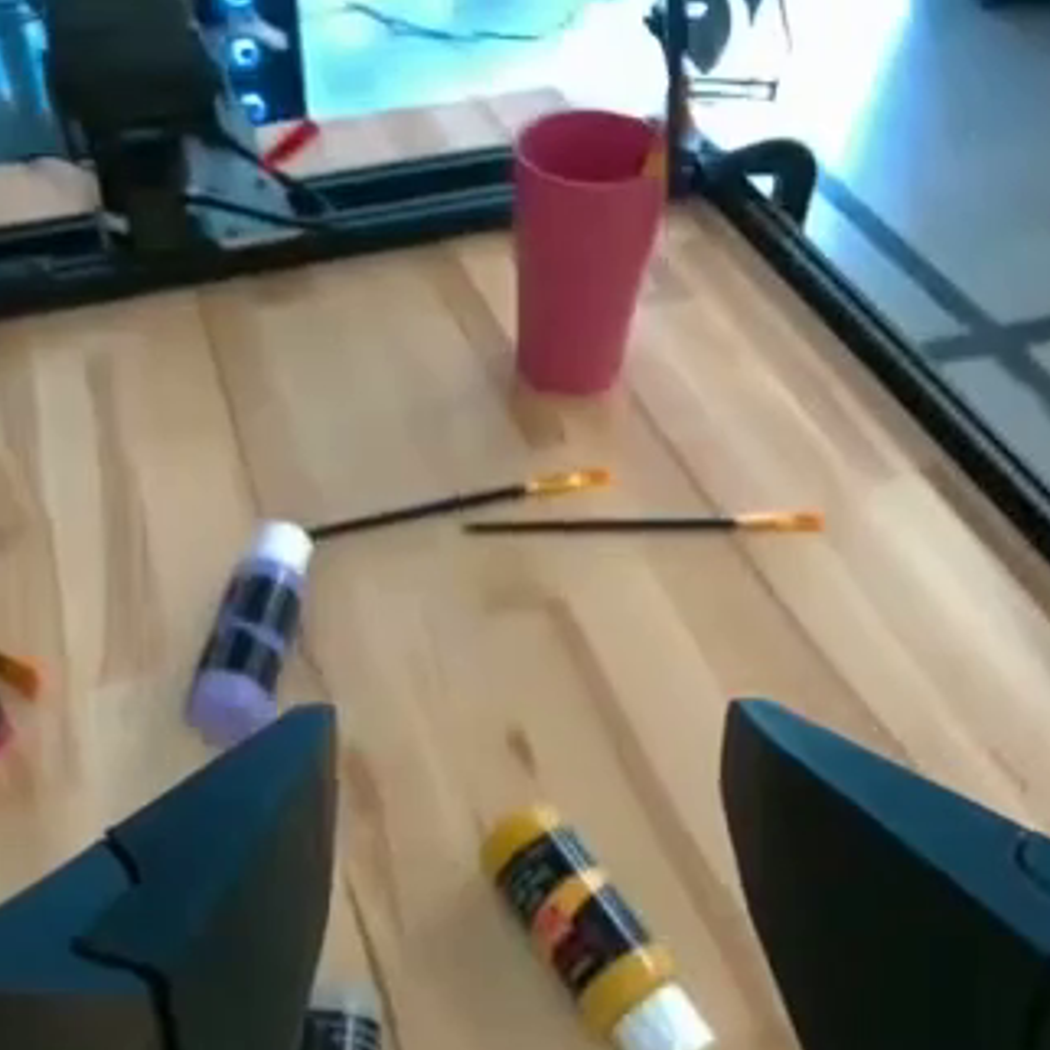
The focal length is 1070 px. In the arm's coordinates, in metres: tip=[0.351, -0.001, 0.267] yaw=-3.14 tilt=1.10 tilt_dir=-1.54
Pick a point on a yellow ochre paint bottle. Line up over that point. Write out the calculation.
Yellow ochre paint bottle: pixel (614, 970)
Going straight down, the gripper lands: below the picture
Gap right in the picture ~ 0.029 m
Gap up in the picture ~ 0.078 m
Picture right, in the arm's axes = (cos(yaw), sin(yaw)) = (cos(-3.14), sin(-3.14)) = (-1.000, -0.002)
Picture up, in the arm's axes = (-sin(yaw), cos(yaw)) = (0.002, -1.000)
Move = gap right * picture right + gap up * picture up = 0.029 * (-1.000, -0.002) + 0.078 * (0.002, -1.000) = (-0.029, -0.078) m
Target = tip + move = (0.351, -0.001) + (-0.029, -0.078) = (0.322, -0.079) m
Distance to move = sqrt((-0.029)**2 + (-0.078)**2) = 0.083 m
Lined up already (within 0.02 m)? 0.083 >= 0.02, so no
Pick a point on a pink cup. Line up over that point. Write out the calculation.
Pink cup: pixel (585, 194)
Going straight down, the gripper lands: below the picture
Gap right in the picture ~ 0.040 m
Gap up in the picture ~ 0.395 m
Picture right, in the arm's axes = (cos(yaw), sin(yaw)) = (cos(-3.14), sin(-3.14)) = (-1.000, -0.002)
Picture up, in the arm's axes = (-sin(yaw), cos(yaw)) = (0.002, -1.000)
Move = gap right * picture right + gap up * picture up = 0.040 * (-1.000, -0.002) + 0.395 * (0.002, -1.000) = (-0.039, -0.395) m
Target = tip + move = (0.351, -0.001) + (-0.039, -0.395) = (0.312, -0.396) m
Distance to move = sqrt((-0.039)**2 + (-0.395)**2) = 0.397 m
Lined up already (within 0.02 m)? 0.397 >= 0.02, so no
